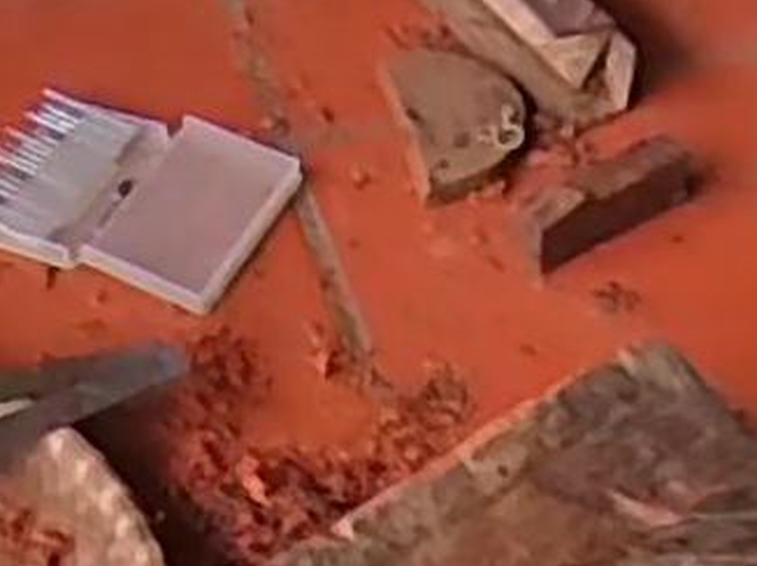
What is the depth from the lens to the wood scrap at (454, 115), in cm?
73.7
